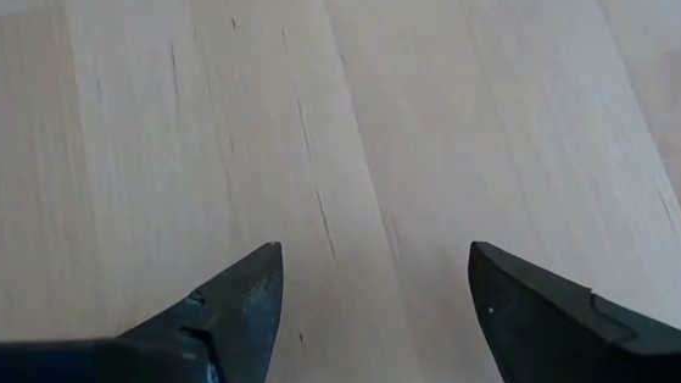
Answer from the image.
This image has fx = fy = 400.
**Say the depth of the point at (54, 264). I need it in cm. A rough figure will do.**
12 centimeters

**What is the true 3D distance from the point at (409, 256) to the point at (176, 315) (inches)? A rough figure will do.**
3 inches

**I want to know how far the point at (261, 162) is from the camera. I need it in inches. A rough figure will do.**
5 inches

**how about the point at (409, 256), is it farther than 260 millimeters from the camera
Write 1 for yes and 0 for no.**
0

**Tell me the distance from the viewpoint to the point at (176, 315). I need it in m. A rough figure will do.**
0.06 meters

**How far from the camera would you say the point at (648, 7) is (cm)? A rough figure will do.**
13 centimeters

